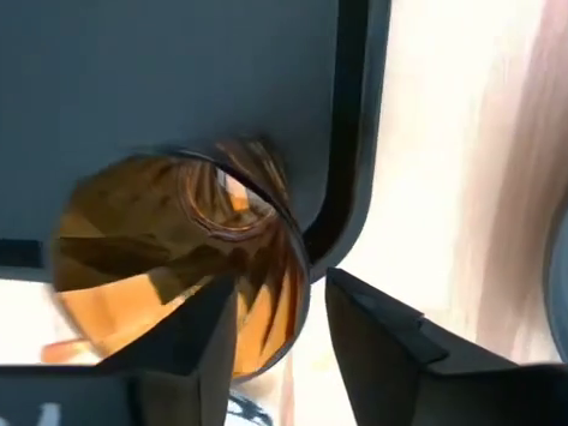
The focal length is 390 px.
depth of the surface at [371, 305]
Answer in cm. A rough figure will do.
=> 8
Which is at a greater distance from the camera, the surface at [17, 264] or the surface at [84, 387]?
=> surface at [17, 264]
Depth-wise, the surface at [284, 167] or the surface at [488, 358]: which comes first?
=> surface at [488, 358]
how far away is the surface at [124, 76] from the camera in this shot
Answer in cm. A rough figure will do.
=> 22
